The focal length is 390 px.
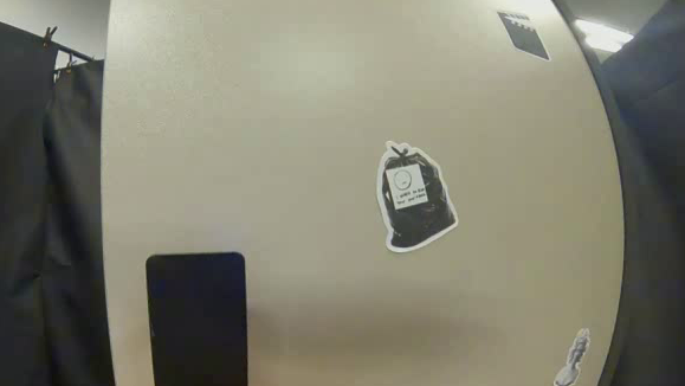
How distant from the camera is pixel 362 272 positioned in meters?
0.18

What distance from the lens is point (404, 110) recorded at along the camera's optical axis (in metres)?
0.20

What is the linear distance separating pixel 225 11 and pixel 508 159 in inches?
7.33

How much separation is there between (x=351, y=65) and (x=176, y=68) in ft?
0.31

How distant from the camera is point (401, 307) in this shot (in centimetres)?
18.1

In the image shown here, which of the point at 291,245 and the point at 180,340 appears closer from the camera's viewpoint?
the point at 180,340

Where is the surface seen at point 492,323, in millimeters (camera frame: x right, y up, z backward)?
(91, -76, -191)

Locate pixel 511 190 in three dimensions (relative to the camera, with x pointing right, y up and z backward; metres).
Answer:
(0.099, 0.005, -0.202)

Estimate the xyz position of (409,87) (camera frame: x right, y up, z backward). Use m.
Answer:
(0.041, 0.066, -0.203)

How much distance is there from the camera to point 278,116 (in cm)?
18.6

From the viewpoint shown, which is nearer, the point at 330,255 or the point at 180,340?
the point at 180,340

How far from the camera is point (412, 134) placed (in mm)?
197

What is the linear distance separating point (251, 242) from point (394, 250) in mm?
70

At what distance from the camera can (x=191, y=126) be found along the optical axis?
18.1 centimetres

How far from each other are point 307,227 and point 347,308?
48 millimetres

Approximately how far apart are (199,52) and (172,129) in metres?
0.06

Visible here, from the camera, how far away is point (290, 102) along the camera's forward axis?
189mm

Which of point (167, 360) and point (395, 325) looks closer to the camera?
point (167, 360)

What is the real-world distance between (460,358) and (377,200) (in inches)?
4.22

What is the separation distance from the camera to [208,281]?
130mm

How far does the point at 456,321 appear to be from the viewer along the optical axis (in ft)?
0.62
